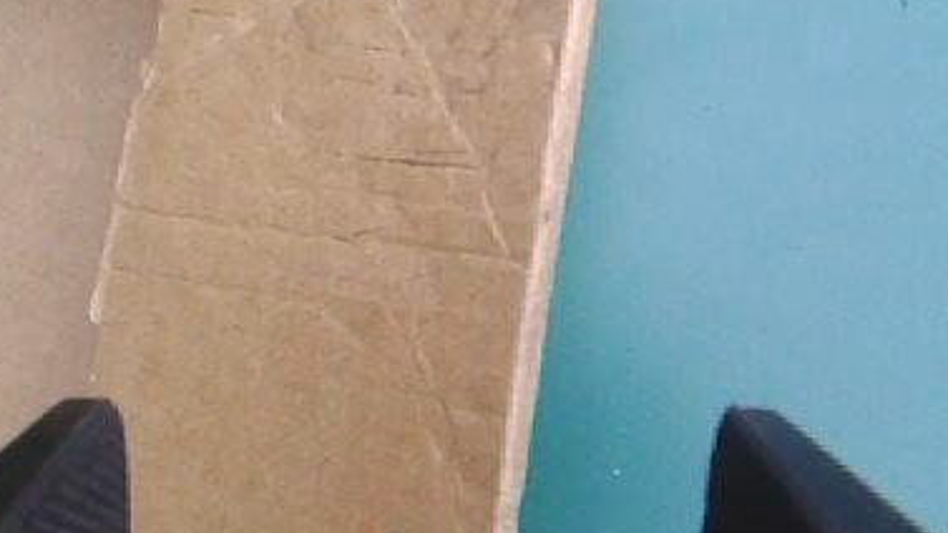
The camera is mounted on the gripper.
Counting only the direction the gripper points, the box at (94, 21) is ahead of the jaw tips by 209 mm.
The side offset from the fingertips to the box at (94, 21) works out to 81 mm left.
